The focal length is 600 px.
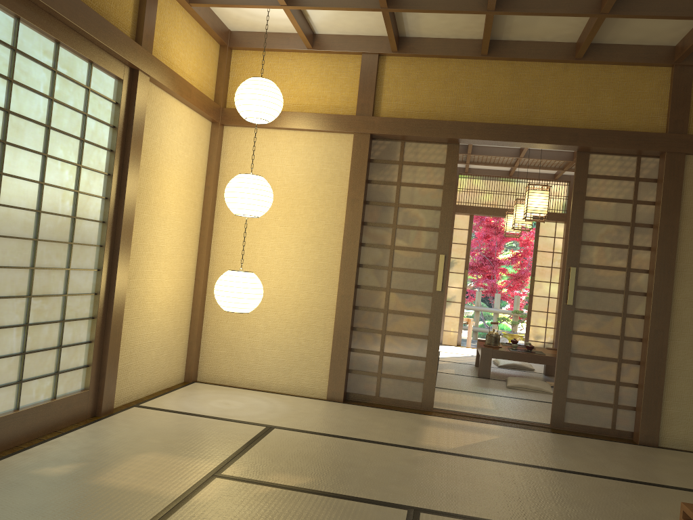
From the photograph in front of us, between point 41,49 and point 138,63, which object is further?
point 138,63

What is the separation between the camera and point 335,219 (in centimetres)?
504

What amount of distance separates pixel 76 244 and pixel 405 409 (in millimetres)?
2830

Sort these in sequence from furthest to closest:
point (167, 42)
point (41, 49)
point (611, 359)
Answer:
point (611, 359) > point (167, 42) > point (41, 49)

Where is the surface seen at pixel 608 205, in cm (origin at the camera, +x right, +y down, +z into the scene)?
(210, -44, 480)

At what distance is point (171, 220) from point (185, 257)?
16.2 inches

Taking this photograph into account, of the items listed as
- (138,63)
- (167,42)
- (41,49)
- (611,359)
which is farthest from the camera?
(611,359)

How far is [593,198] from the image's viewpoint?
4.81 metres

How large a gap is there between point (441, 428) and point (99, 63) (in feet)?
10.9

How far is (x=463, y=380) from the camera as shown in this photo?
21.6ft

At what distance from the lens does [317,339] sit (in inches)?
198

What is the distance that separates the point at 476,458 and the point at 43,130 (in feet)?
10.2

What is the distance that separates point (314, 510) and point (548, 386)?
4.40 m

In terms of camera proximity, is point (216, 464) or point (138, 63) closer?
point (216, 464)

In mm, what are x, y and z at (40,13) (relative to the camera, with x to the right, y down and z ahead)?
(-1523, -1226, 2992)

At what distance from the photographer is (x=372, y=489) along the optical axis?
300 centimetres

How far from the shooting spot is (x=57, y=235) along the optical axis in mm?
3333

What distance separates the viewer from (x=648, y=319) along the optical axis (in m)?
4.58

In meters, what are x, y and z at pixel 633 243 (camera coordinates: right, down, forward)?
(2.28, -0.13, 4.75)

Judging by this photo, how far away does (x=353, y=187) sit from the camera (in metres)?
4.97

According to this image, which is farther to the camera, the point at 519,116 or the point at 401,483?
the point at 519,116

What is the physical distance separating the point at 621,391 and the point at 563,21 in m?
2.86

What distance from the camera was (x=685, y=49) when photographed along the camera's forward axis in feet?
14.3
